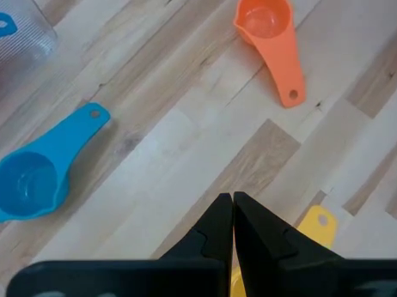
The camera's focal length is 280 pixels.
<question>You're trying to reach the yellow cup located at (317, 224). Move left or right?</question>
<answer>right</answer>
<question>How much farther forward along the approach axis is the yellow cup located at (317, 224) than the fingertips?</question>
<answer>approximately 11.6 cm</answer>
